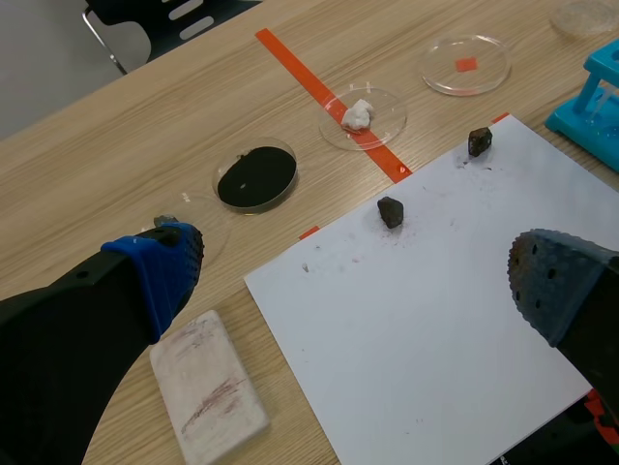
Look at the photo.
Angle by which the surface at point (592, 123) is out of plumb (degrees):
83
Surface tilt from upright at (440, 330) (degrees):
89
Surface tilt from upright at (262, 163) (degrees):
87
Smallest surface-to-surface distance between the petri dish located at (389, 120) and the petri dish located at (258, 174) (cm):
4
